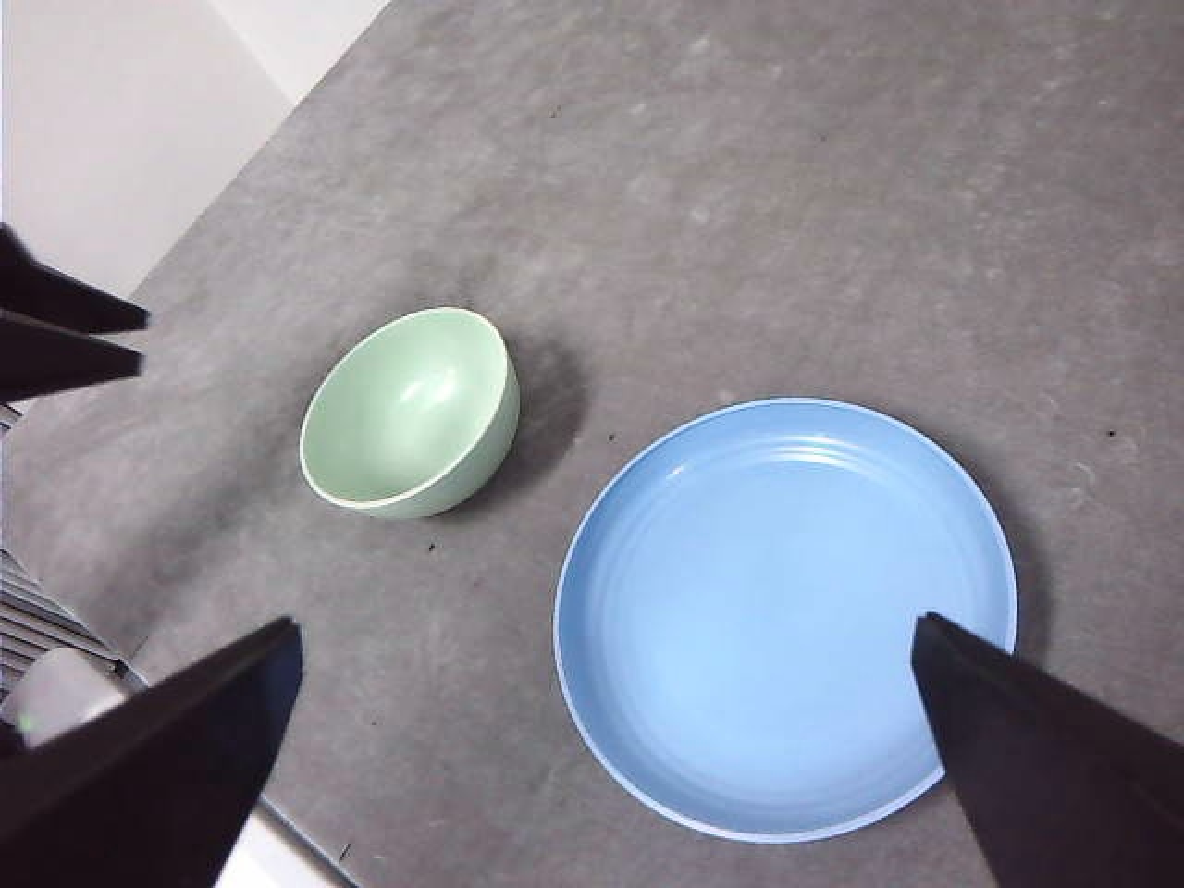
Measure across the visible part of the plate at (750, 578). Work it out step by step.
Real size ≈ 19.7 cm
Opposite edges: (666, 817), (891, 419)
Apparent size = √((891 − 666)² + (817 − 419)²) = 457 px
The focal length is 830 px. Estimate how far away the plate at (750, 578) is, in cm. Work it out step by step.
Depth = focal length × real size / apparent size = 830 × 19.7 / 457 = 35.8 cm
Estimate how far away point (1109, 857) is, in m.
0.081
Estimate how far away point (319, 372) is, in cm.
60.3
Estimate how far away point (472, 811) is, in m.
0.385
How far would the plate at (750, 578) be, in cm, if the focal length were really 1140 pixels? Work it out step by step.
Depth = focal length × real size / apparent size = 1140 × 19.7 / 457 = 49.1 cm
